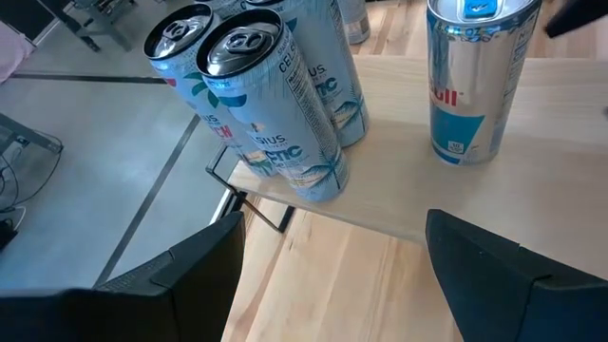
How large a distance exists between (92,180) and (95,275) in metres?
0.752

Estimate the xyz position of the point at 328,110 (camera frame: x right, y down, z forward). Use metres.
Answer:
(0.018, -0.051, 0.250)

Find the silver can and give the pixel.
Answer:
[475, 80]

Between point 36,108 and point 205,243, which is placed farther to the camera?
point 36,108

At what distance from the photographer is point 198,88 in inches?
8.21

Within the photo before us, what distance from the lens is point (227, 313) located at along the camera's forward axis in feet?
0.294

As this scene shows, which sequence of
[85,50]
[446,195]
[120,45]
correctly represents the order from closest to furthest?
[446,195] < [120,45] < [85,50]

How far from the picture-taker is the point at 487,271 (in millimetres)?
73

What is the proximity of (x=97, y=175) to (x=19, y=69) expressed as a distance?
2842mm

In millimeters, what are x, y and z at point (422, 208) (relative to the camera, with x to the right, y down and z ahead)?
(94, 28, 249)

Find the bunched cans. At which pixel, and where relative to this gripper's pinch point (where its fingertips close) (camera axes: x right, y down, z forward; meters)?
(276,105), offset (-0.027, -0.058, 0.066)

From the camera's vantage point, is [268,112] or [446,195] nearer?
[268,112]

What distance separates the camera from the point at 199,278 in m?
0.070

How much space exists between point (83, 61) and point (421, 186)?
13.231 ft

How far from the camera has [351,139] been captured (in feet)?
0.949

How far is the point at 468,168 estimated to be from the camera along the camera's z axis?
0.252 metres

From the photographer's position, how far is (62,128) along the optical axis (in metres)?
2.667

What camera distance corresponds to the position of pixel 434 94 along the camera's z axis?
0.677 ft

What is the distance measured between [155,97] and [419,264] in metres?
2.541
